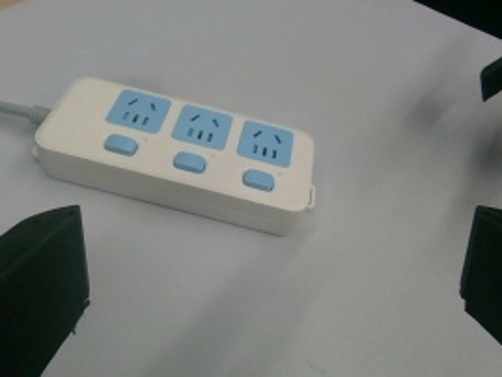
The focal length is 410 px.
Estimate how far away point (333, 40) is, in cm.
41.3
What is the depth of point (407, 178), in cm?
30.9
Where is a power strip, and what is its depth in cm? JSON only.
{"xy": [180, 152], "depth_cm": 24.2}
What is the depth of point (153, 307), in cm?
21.5
